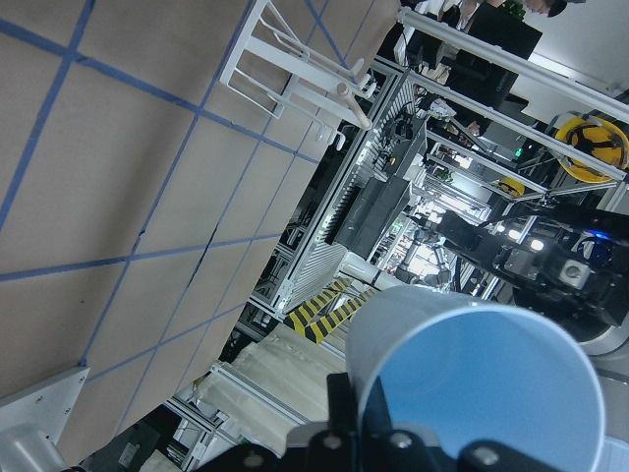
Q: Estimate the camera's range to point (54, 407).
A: roughly 681 mm
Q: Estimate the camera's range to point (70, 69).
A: roughly 417 mm
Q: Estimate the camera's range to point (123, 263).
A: roughly 669 mm
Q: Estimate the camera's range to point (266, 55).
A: roughly 627 mm
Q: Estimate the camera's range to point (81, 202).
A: roughly 521 mm
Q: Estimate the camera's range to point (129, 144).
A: roughly 544 mm
